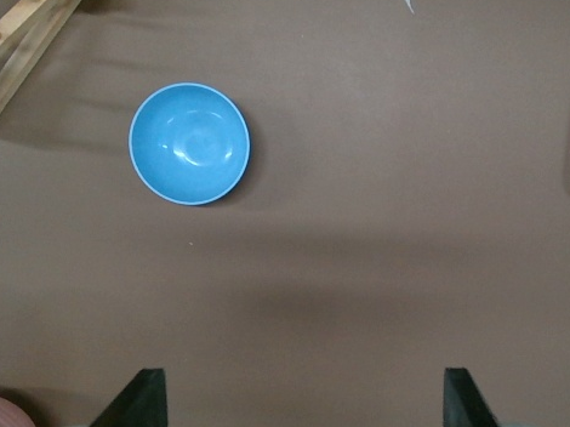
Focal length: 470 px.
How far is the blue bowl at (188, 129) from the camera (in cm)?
52.8
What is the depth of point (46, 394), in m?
0.610
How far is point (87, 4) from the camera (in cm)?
55.3
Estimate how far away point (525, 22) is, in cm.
54.9
